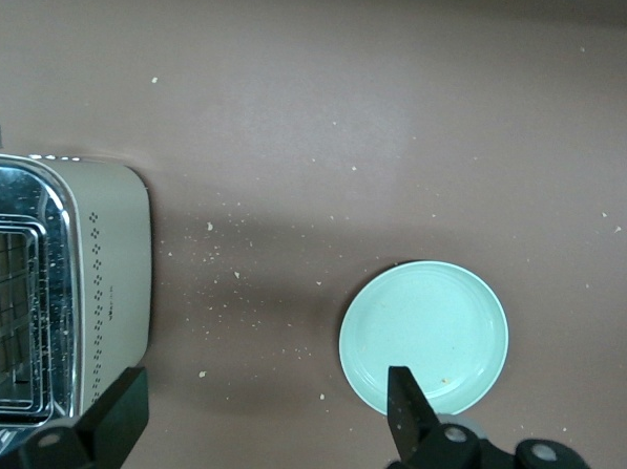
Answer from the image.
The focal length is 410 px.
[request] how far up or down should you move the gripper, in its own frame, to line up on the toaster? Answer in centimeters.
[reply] 4.4 cm up.
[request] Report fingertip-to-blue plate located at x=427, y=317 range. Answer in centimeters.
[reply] 37.4 cm.
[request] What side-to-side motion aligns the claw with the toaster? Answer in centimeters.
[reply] 16.5 cm left.
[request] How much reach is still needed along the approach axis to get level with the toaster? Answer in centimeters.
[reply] 13.5 cm.
